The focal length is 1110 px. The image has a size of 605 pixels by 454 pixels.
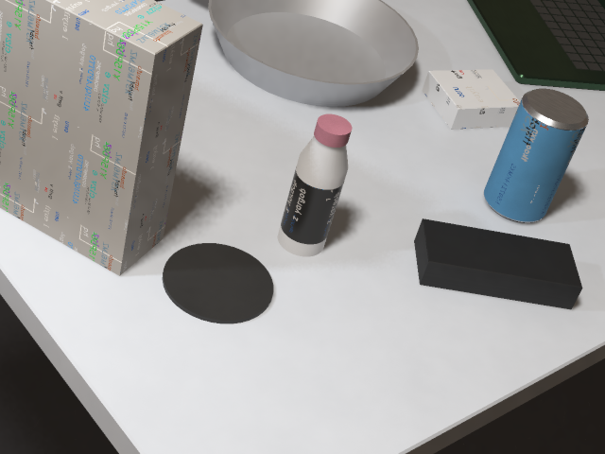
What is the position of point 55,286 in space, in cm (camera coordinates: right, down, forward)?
(-20.1, 4.8, 89.9)

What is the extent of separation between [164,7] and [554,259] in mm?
432

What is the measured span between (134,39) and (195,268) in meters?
0.23

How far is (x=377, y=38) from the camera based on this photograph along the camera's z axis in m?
1.31

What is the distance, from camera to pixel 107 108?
2.745 ft

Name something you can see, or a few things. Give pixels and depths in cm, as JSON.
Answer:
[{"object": "bottle", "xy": [316, 187], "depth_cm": 94.7}, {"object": "box", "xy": [471, 98], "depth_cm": 121.9}]

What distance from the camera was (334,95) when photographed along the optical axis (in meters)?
1.17

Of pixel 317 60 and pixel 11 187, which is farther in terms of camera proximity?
pixel 317 60

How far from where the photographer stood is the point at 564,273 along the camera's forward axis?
39.90 inches

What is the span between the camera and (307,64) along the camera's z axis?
1245 mm

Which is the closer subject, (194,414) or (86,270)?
(194,414)

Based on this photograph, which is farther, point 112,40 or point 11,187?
point 11,187

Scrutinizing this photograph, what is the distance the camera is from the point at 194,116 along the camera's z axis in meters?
1.13

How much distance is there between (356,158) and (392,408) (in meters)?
0.33

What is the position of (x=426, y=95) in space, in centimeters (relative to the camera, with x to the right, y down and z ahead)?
(14.0, -14.9, 125.4)

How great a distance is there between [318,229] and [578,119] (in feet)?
0.90

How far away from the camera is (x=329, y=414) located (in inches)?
33.81

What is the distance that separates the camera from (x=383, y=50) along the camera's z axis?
129.5cm
